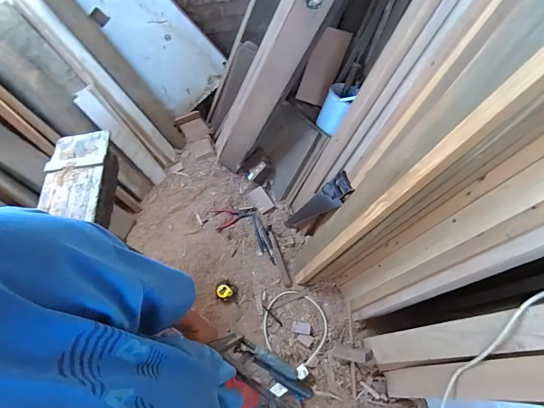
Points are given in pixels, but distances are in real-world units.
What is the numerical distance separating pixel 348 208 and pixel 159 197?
0.945 metres

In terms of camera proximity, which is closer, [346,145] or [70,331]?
[70,331]

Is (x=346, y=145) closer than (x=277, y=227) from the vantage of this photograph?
Yes

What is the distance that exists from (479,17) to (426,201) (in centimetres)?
40.9

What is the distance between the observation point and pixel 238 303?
1.337 meters

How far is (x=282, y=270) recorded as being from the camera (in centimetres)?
138.3

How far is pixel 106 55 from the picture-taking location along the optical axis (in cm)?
132.0

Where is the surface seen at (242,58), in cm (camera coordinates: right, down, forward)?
(-13.2, -65.8, 141.9)

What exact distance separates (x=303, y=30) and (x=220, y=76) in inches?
24.44

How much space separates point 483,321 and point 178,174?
1.340 m

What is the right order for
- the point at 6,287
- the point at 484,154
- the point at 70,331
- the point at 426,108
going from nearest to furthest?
the point at 6,287, the point at 70,331, the point at 484,154, the point at 426,108

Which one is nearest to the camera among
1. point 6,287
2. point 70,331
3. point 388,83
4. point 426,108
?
point 6,287

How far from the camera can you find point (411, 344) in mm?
998

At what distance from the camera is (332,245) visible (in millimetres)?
1057

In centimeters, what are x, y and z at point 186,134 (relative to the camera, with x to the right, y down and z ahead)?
(-45.2, -37.1, 166.7)

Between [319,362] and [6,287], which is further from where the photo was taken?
[319,362]

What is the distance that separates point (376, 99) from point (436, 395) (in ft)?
2.951

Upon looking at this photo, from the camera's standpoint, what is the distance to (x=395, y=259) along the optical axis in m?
0.999

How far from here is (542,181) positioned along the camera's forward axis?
0.604m

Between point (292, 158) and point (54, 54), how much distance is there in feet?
3.386

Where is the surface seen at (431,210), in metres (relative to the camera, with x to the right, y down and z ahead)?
(0.427, 0.017, 0.838)

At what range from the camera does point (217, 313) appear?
1.328 metres

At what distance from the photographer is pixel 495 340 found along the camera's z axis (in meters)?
0.775
